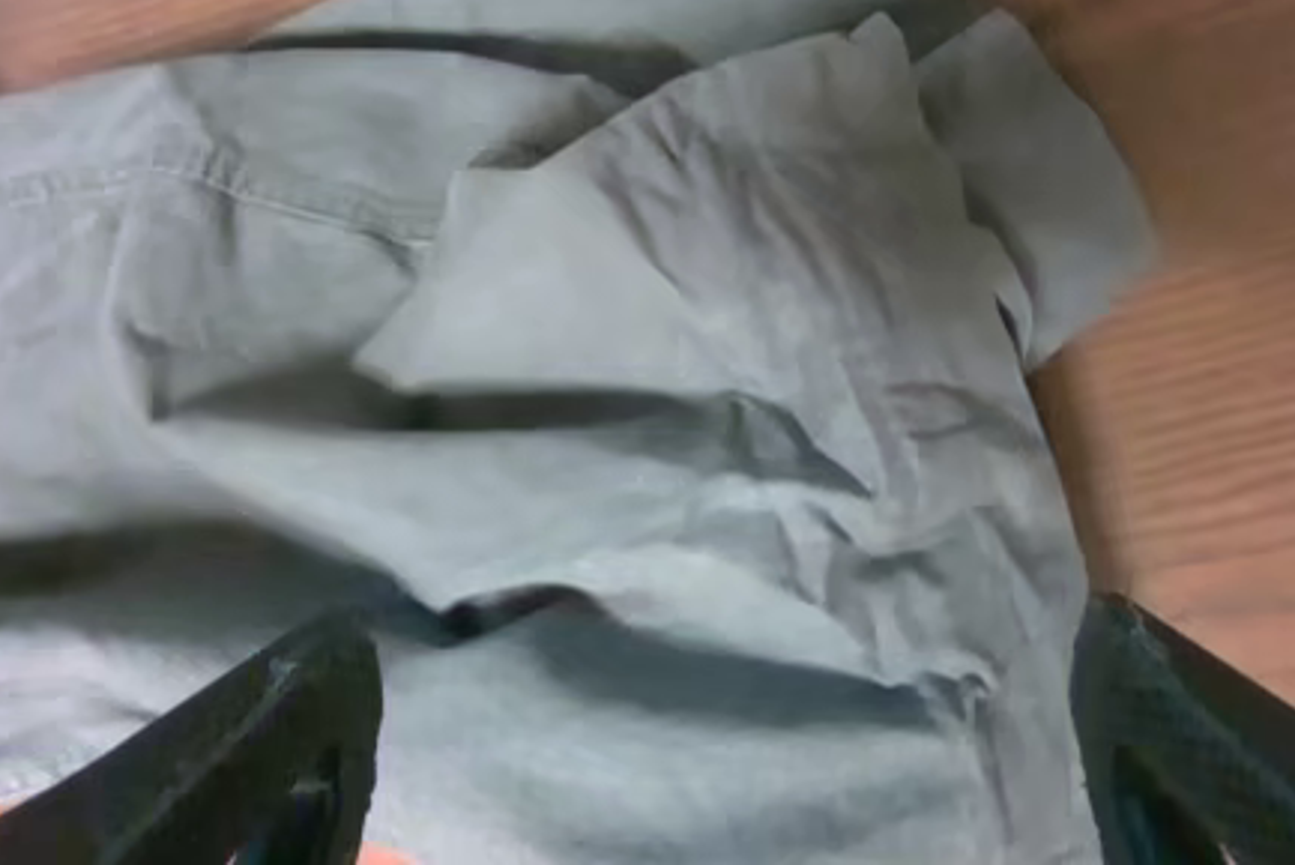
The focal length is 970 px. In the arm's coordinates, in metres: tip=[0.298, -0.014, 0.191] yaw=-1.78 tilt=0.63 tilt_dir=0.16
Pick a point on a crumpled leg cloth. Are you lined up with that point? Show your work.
Crumpled leg cloth: pixel (665, 357)
Going straight down, the gripper lands at: (876, 552)
Gap right in the image ~ -0.055 m
Gap up in the image ~ 0.051 m
Image right, in the arm's axes = (cos(yaw), sin(yaw)) = (cos(-1.78), sin(-1.78)) = (-0.208, -0.978)
Image up, in the arm's axes = (-sin(yaw), cos(yaw)) = (0.978, -0.208)
Move = gap right * image right + gap up * image up = -0.055 * (-0.208, -0.978) + 0.051 * (0.978, -0.208) = (0.061, 0.043) m
Goal = tip + move = (0.298, -0.014) + (0.061, 0.043) = (0.359, 0.029) m
Distance to move = sqrt(0.061**2 + 0.043**2) = 0.075 m
Lined up (within 0.02 m)? 0.075 >= 0.02, so no
